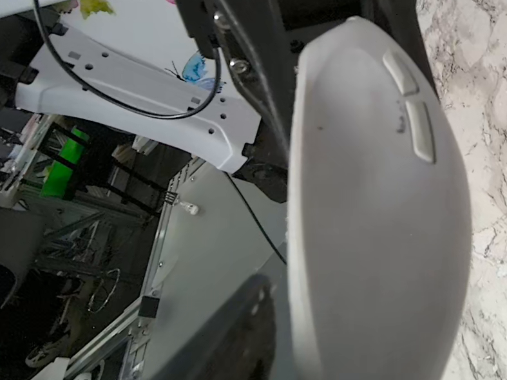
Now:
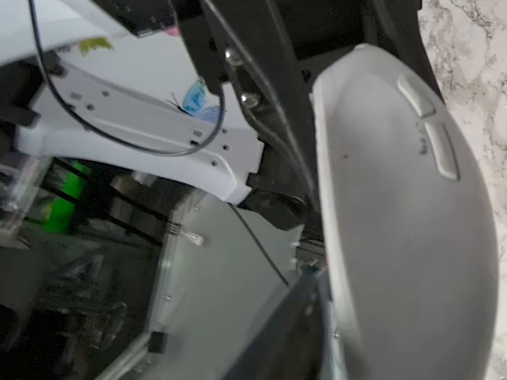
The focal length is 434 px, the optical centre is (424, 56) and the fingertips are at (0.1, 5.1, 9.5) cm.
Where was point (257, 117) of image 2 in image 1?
[245, 84]
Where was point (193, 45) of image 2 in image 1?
[185, 7]
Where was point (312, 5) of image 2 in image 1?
out of view
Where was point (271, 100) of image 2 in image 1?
[255, 66]
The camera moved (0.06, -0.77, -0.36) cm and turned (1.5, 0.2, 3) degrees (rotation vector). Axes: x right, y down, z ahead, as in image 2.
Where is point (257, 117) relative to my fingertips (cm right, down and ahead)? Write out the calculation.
In image 1: (245, 84)
Lens distortion: small, but non-square pixels can throw off triangulation
Depth by eye ~ 16.9 cm
Right of the camera ~ -6.5 cm
Down from the camera ~ 2.2 cm
Offset = (right, down, depth) - fingertips = (-6.5, 2.2, 16.9) - (0.1, 5.1, 9.5) = (-6.6, -2.9, 7.4) cm
Would the fingertips close on that exact spot? no
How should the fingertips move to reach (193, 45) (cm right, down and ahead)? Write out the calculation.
In image 1: (185, 7)
Lens distortion: small, but non-square pixels can throw off triangulation
Depth by eye ~ 16.5 cm
Right of the camera = (x - centre x) * depth / focal length = (193 - 424) * 16.5 / 434 = -8.8 cm
Down from the camera = (y - centre y) * depth / focal length = (45 - 56) * 16.5 / 434 = -0.4 cm
Offset = (right, down, depth) - fingertips = (-8.8, -0.4, 16.5) - (0.1, 5.1, 9.5) = (-8.9, -5.5, 7.0) cm
Would the fingertips close on that exact spot? no
